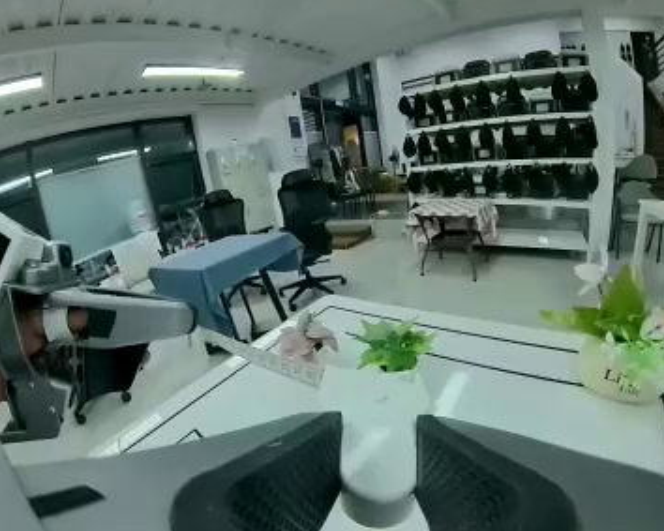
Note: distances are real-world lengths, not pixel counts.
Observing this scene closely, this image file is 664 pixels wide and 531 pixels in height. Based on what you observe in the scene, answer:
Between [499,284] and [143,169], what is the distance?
5.196 metres

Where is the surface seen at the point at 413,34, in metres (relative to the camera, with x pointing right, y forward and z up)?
(0.911, 2.917, 2.934)

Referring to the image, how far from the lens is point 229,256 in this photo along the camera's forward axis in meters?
1.593

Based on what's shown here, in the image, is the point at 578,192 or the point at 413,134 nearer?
the point at 578,192

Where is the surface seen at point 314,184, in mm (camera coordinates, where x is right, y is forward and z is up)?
(-177, 2636, 756)

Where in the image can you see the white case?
(376,462)

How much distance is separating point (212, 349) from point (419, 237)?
2.520 m

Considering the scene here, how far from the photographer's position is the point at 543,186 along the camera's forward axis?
230.1 cm

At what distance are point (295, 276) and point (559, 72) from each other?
339.7 centimetres

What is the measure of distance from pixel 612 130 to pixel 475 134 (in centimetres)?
143.3

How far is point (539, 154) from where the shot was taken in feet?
7.203

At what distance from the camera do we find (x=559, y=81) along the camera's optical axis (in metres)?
1.767

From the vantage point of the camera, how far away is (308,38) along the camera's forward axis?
3163 millimetres

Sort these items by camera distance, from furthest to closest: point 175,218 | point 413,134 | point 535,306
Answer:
point 175,218 > point 413,134 > point 535,306

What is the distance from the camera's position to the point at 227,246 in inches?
75.18

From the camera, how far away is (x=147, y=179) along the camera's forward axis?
13.815 feet

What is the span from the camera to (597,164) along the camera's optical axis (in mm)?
1968

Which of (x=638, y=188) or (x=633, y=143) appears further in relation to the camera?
(x=633, y=143)
